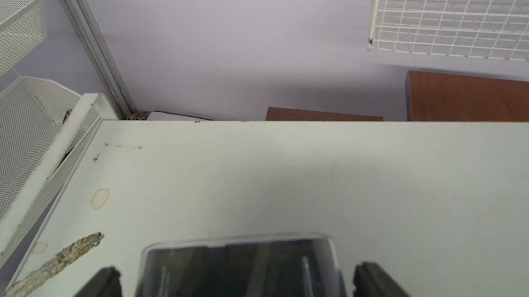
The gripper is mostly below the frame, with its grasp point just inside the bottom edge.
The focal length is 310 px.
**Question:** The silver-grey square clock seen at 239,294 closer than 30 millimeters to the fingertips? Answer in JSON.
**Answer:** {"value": true}

